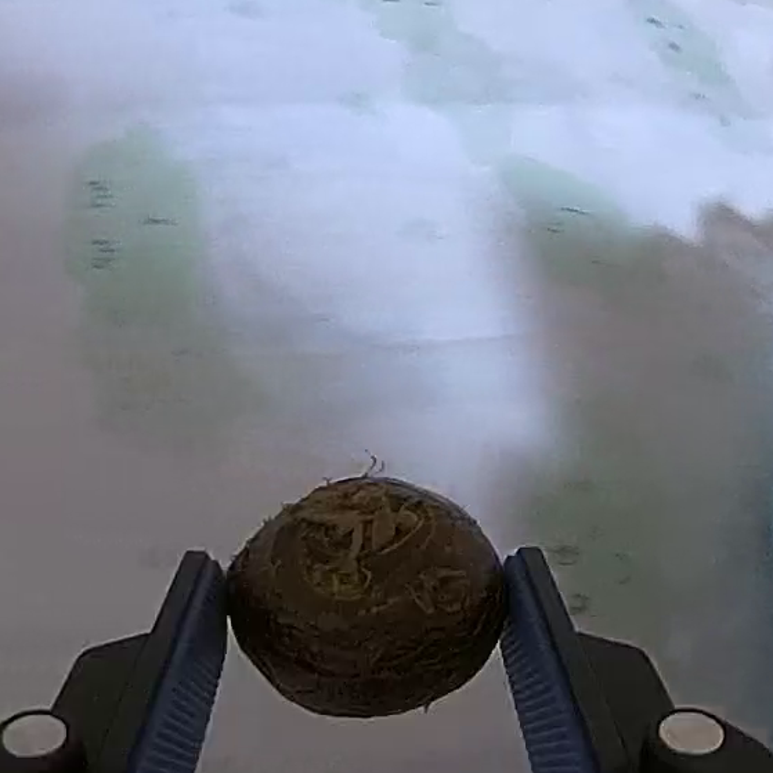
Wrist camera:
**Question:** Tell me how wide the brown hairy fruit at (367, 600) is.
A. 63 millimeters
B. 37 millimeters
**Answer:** B. 37 millimeters

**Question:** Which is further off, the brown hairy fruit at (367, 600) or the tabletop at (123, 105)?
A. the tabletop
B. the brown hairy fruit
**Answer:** A. the tabletop

